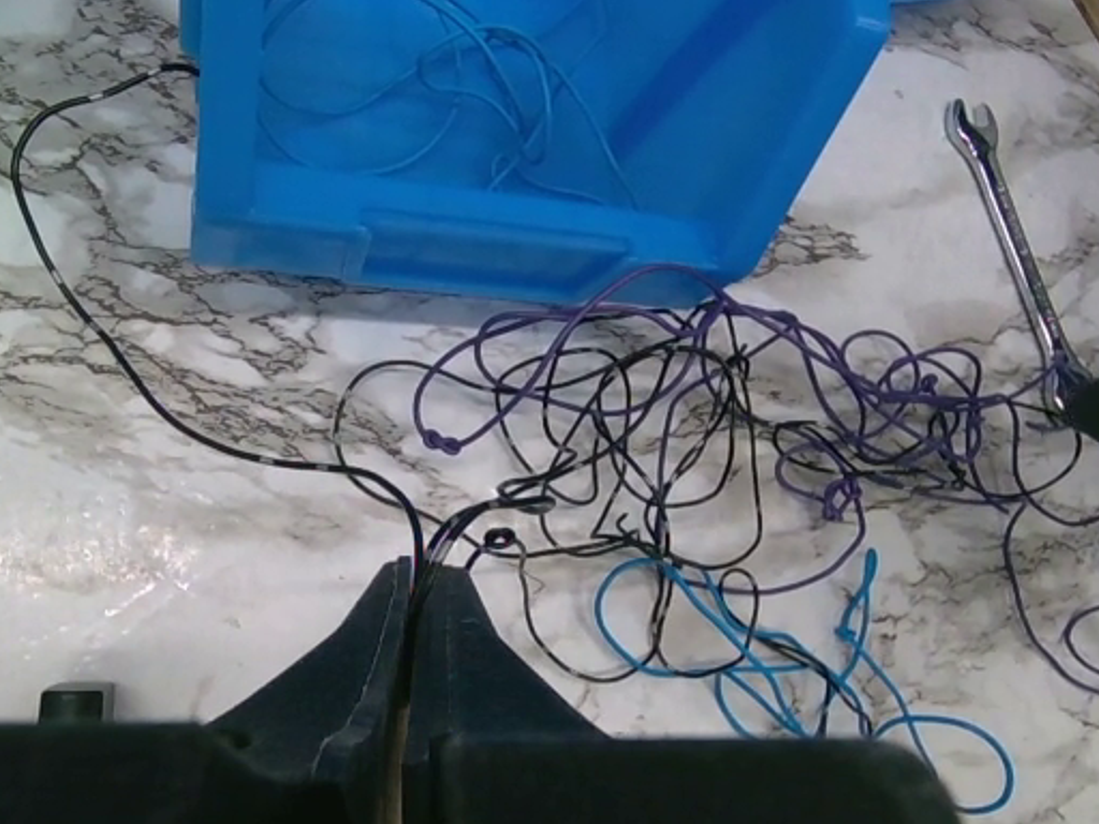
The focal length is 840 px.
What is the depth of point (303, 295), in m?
0.252
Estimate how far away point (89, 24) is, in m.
0.244
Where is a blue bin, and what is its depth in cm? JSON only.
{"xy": [503, 127], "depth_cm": 27.8}
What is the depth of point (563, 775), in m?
0.033
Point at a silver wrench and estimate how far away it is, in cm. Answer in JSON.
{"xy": [975, 134], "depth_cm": 35.7}
